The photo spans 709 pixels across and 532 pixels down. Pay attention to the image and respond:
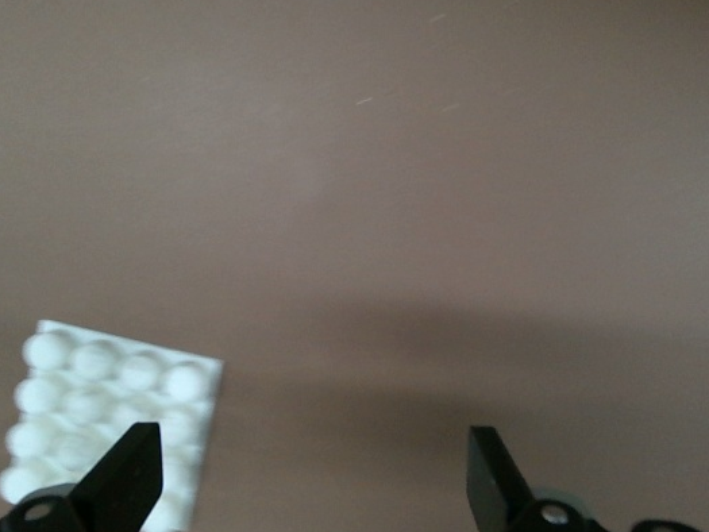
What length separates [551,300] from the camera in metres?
0.361

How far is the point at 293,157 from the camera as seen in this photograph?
1.175 feet

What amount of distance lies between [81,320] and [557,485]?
1.166 feet

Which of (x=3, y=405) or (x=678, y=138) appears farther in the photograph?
(x=3, y=405)

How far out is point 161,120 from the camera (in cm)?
35.8

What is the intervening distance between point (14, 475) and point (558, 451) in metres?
0.385

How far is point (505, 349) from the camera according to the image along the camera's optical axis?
0.365m

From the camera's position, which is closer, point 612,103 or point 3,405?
point 612,103

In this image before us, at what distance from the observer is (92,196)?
1.193 feet

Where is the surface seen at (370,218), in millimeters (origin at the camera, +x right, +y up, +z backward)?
(11, 33, -361)

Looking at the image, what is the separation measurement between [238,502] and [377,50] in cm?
33.2

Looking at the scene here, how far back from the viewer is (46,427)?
0.367 m

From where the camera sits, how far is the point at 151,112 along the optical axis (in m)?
0.358

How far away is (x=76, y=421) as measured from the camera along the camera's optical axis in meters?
0.364

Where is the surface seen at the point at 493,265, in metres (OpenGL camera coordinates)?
(0.096, 0.001, -0.361)

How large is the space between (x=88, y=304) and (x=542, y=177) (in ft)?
1.079

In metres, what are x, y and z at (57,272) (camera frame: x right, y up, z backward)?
(-0.210, -0.004, -0.368)

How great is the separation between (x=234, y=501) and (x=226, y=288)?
0.153 meters

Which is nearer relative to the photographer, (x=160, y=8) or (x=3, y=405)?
(x=160, y=8)

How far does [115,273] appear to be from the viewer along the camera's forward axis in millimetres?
367

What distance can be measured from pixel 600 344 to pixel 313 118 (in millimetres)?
253
